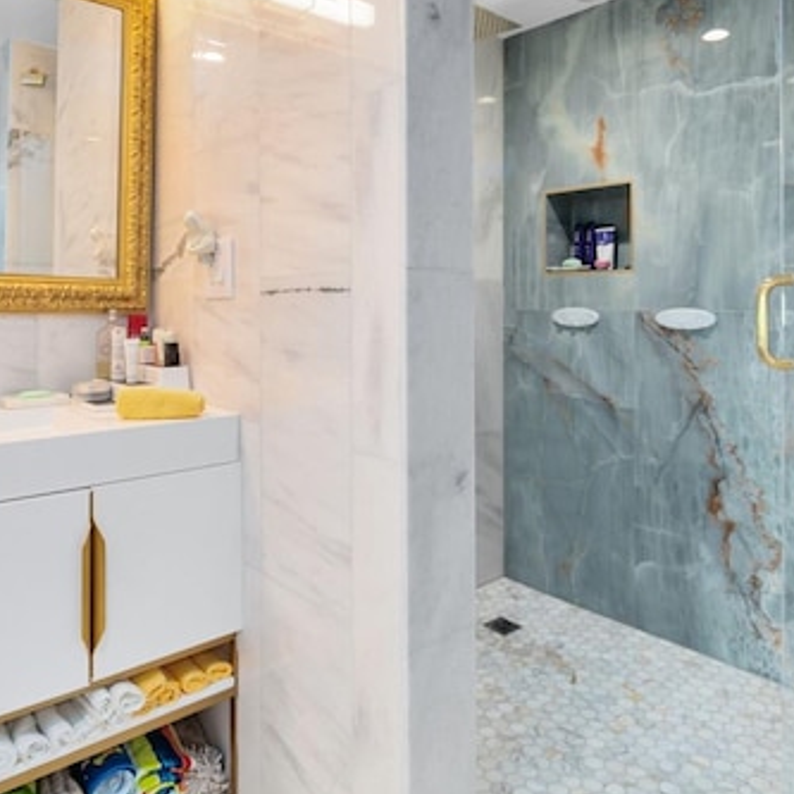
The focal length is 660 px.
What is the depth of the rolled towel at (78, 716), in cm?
126.7
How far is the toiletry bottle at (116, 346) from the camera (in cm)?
171.7
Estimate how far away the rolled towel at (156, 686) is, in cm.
134.2
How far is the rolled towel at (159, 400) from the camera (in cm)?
138.7
